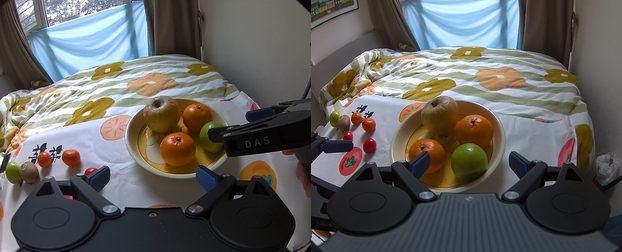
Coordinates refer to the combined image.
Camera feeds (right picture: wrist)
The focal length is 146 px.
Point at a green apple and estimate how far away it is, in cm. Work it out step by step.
Location: (469, 161)
Endpoints: (452, 170), (486, 154)
Apparent size = √((486 − 452)² + (170 − 154)²) = 38 px
Real size ≈ 4.4 cm
Distance = focal length × real size / apparent size = 146 × 4.4 / 38 = 16.9 cm
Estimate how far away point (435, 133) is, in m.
0.26
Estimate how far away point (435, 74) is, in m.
0.92
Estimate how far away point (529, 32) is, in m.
1.03
